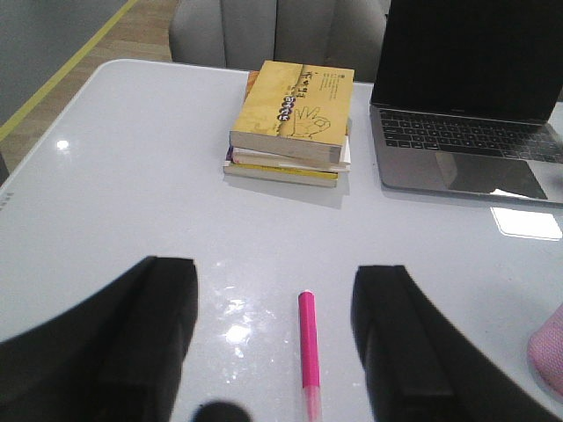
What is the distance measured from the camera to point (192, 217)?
1.703ft

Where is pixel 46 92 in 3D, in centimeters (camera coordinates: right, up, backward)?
(-113.7, 47.6, -209.8)

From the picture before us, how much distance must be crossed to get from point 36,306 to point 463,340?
0.437m

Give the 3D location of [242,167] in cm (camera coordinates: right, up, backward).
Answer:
(-5.3, 3.2, -57.4)

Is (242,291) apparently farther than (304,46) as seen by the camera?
No

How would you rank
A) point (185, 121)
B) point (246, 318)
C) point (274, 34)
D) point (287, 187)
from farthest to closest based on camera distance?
point (274, 34) > point (185, 121) > point (287, 187) > point (246, 318)

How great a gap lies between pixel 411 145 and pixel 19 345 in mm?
636

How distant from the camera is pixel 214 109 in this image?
2.304ft

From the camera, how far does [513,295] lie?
1.543 feet

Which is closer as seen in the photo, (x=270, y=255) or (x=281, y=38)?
(x=270, y=255)

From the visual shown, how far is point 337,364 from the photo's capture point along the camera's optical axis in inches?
15.61

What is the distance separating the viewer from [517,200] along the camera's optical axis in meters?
0.584

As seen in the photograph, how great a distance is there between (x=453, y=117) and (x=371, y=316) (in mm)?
700

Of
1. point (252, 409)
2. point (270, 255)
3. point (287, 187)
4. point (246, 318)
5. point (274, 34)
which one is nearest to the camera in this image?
point (252, 409)

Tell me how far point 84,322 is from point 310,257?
1.372 feet

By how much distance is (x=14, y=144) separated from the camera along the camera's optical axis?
5.824 feet

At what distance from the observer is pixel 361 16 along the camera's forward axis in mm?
955

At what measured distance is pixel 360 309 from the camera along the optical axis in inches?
4.07

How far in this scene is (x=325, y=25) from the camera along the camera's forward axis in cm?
100.9

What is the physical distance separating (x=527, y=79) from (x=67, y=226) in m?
0.705

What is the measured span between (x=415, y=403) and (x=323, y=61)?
3.434 feet

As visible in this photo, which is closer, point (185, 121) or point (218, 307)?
point (218, 307)

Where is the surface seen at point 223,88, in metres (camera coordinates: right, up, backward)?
(-0.103, 0.180, -0.754)
